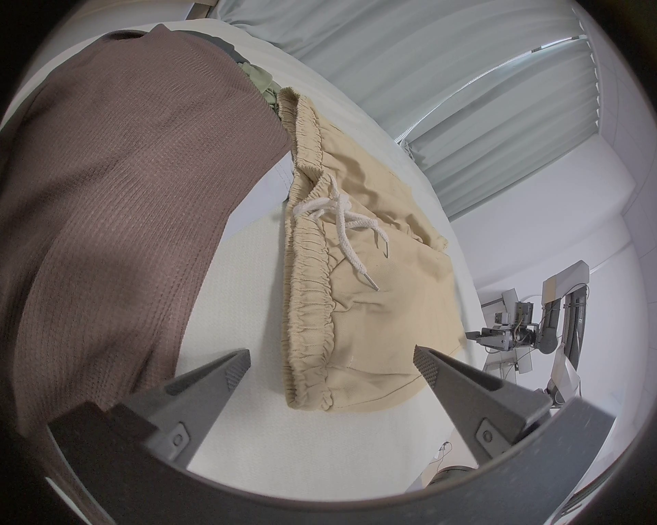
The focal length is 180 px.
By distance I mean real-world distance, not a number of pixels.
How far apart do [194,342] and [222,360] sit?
0.080 ft

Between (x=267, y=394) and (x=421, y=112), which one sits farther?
(x=421, y=112)

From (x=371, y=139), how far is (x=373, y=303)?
1.891ft

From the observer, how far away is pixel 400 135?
107.3 cm

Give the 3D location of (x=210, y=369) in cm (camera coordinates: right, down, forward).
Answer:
(-4.7, 4.3, 5.6)

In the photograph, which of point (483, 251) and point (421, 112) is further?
point (483, 251)

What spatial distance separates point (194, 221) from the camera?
7.4cm

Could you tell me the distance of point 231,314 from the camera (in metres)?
0.092

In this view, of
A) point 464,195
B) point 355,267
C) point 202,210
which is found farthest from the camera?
point 464,195

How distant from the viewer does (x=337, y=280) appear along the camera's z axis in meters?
0.131

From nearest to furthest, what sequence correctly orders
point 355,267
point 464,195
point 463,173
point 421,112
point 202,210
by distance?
point 202,210
point 355,267
point 421,112
point 463,173
point 464,195

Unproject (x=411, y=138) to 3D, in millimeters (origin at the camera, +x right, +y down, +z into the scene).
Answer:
(628, -938, 1096)

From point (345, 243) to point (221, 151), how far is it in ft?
0.362

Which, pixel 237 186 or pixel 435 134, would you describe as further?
pixel 435 134

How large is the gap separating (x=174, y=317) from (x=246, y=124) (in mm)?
131

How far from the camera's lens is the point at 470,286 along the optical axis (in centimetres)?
70.1

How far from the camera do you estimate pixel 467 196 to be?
1.537 meters

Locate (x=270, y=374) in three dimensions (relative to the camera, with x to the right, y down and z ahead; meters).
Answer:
(-0.035, 0.067, 0.092)

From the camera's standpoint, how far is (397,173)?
51.0 centimetres

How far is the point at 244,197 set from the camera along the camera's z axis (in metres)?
0.106

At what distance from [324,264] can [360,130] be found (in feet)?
1.758

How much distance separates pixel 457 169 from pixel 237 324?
6.450 feet

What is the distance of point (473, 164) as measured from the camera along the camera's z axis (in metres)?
1.215
